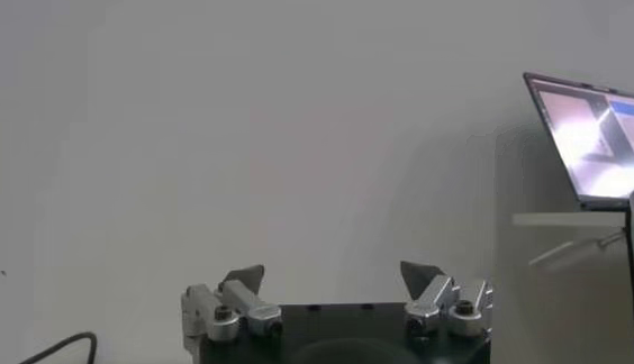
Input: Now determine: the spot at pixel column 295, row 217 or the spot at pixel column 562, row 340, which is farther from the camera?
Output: The spot at pixel column 562, row 340
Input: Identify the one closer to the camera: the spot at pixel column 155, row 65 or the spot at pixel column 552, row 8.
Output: The spot at pixel column 155, row 65
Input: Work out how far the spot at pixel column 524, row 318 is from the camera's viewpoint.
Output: 65.1 centimetres
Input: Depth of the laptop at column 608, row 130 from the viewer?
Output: 64.6 centimetres
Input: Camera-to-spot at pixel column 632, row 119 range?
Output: 69.5 centimetres
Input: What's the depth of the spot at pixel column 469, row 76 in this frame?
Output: 68.3 centimetres
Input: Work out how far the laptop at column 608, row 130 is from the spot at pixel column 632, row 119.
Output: 10.3 centimetres
